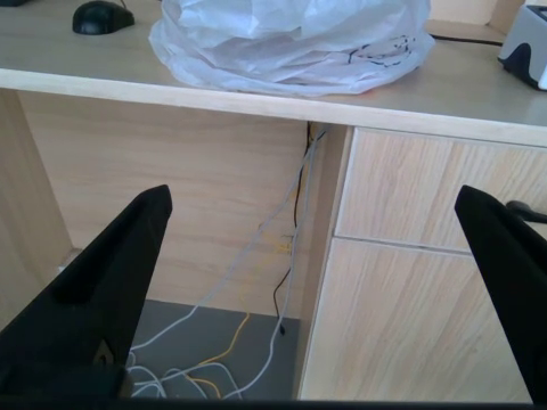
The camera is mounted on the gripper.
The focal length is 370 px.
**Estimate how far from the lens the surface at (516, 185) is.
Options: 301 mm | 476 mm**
301 mm

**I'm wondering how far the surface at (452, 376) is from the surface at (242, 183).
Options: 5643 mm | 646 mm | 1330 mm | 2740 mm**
646 mm

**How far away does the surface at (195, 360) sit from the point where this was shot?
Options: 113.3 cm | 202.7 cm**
113.3 cm

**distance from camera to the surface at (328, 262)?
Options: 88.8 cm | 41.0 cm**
41.0 cm

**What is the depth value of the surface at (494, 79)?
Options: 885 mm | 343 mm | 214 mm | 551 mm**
343 mm

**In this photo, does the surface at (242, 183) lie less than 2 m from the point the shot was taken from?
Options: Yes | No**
Yes

